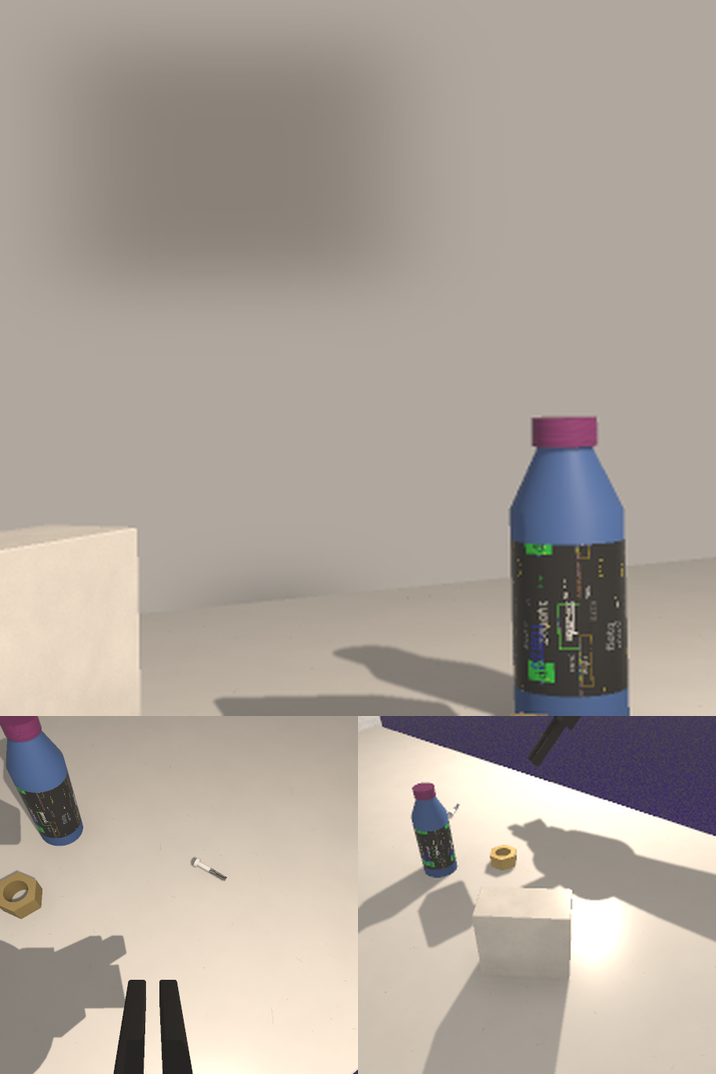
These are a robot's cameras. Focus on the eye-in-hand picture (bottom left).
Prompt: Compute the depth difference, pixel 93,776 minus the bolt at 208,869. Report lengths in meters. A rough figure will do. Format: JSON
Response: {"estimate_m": 0.06}

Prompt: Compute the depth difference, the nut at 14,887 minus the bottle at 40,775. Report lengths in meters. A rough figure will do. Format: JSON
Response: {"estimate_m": 0.04}

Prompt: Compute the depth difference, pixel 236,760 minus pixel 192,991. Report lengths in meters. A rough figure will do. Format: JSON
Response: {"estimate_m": 0.15}

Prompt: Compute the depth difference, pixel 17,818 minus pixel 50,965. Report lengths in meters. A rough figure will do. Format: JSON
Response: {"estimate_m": 0.07}

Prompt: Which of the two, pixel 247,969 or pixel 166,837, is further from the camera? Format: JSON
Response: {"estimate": "pixel 166,837"}

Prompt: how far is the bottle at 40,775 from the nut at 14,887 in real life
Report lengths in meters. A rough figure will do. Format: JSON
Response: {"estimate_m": 0.12}

